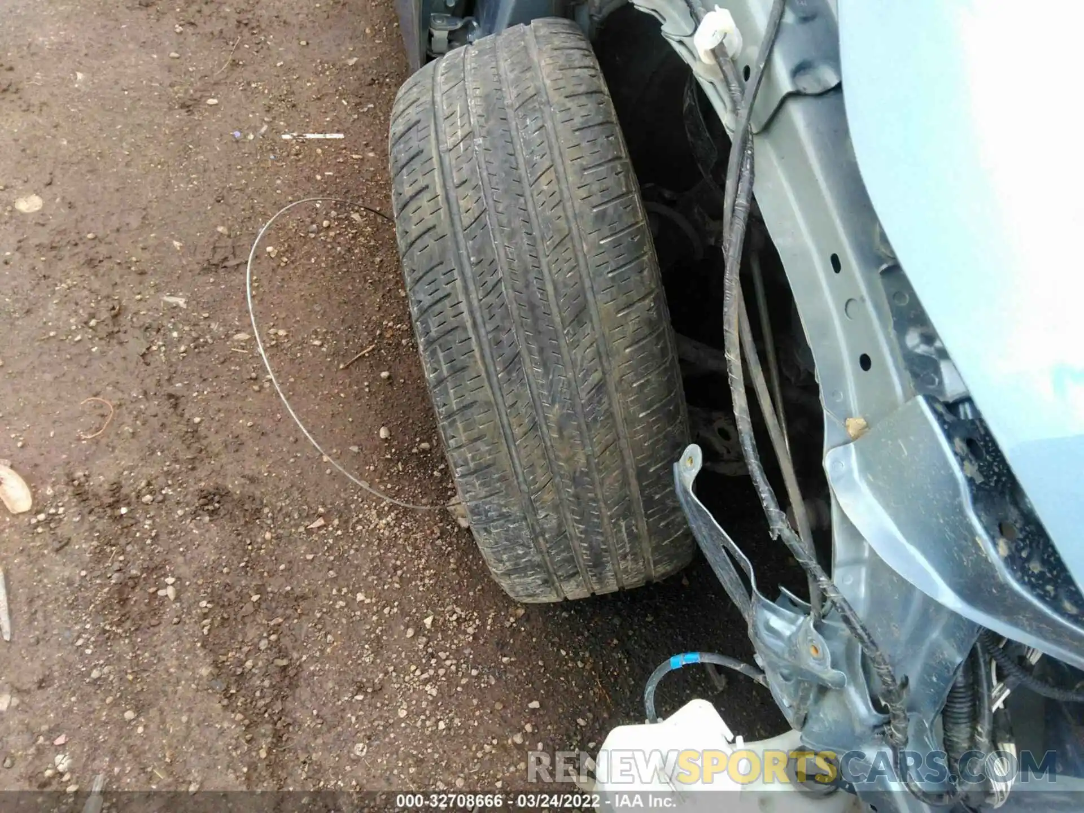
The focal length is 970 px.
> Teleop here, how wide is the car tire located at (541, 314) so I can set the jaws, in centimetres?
26.2
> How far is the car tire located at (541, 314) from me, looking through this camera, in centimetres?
98.9
